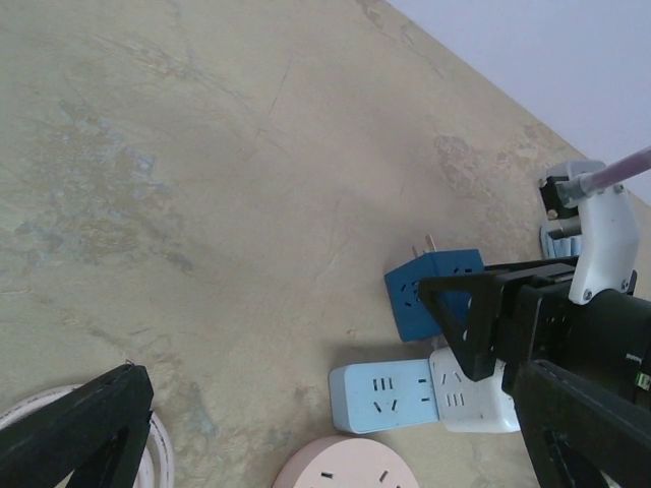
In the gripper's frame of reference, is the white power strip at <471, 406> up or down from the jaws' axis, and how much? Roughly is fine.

133 millimeters down

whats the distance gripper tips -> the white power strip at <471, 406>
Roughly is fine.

Around 198 millimeters

